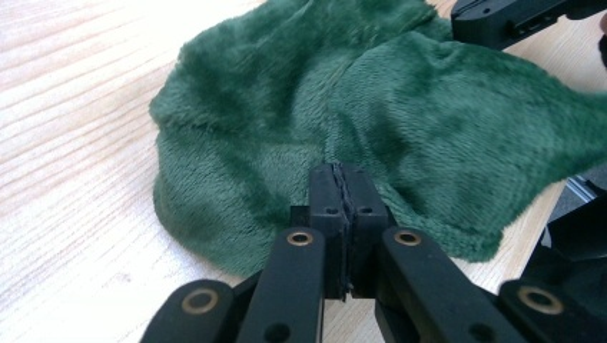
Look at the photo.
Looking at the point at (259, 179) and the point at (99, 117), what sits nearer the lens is the point at (259, 179).
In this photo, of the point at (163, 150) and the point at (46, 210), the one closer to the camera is the point at (163, 150).
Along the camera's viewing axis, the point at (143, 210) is 14 centimeters out.
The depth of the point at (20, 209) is 12 centimeters.
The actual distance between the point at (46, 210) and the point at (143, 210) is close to 4 centimeters.
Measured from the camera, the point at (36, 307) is 11 centimeters away.
